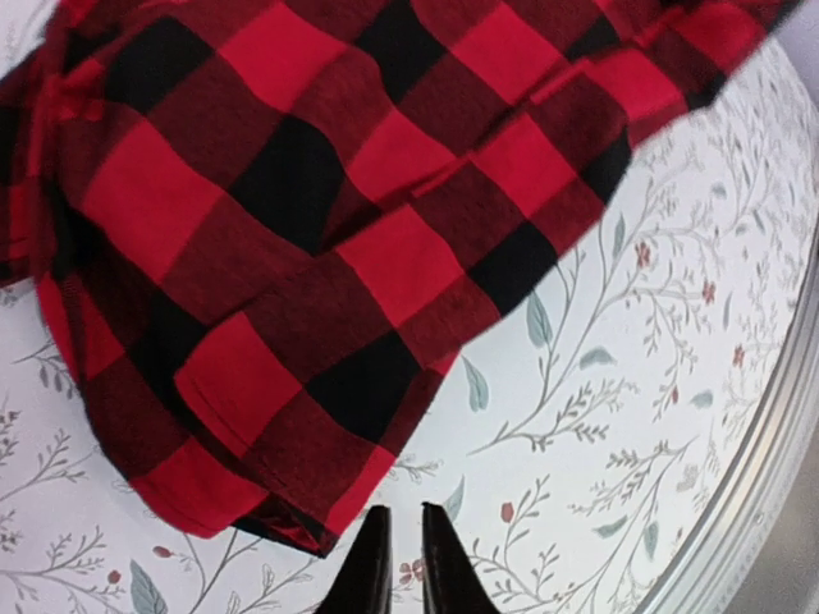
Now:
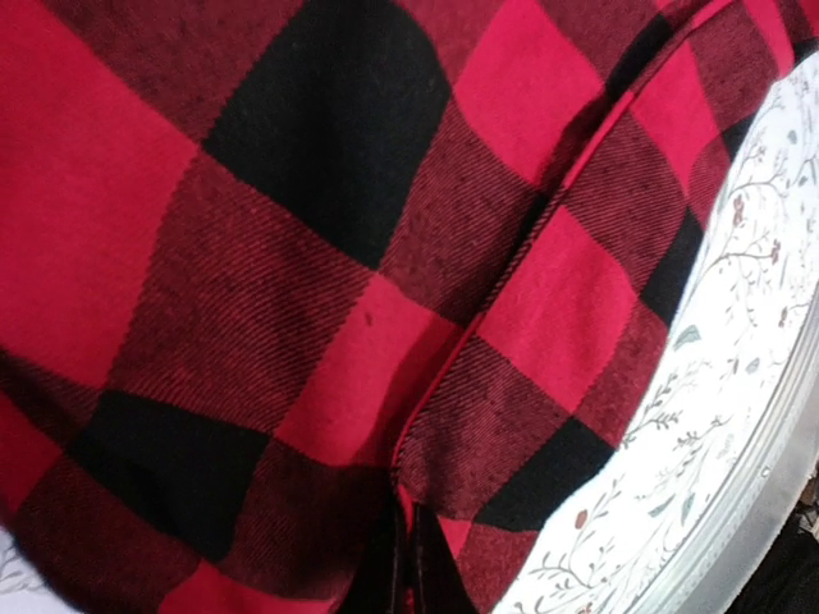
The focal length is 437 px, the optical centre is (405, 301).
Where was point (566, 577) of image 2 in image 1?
[506, 577]
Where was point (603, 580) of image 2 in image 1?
[556, 596]
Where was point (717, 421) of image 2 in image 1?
[664, 447]
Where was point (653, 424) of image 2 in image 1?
[571, 432]
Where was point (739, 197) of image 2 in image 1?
[642, 241]
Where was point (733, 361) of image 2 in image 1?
[670, 389]
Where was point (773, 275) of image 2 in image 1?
[710, 314]
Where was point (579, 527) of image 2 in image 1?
[506, 520]
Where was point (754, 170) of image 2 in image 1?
[662, 219]
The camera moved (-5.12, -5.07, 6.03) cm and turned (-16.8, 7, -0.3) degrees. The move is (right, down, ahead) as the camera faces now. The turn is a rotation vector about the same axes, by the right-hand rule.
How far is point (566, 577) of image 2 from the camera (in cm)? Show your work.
Match in image 1: (506, 577)
Lens distortion: too large to triangulate
Depth ≈ 17.0 cm
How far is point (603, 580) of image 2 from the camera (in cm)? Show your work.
Match in image 1: (556, 596)
Lens distortion: too large to triangulate
Depth ≈ 19.0 cm
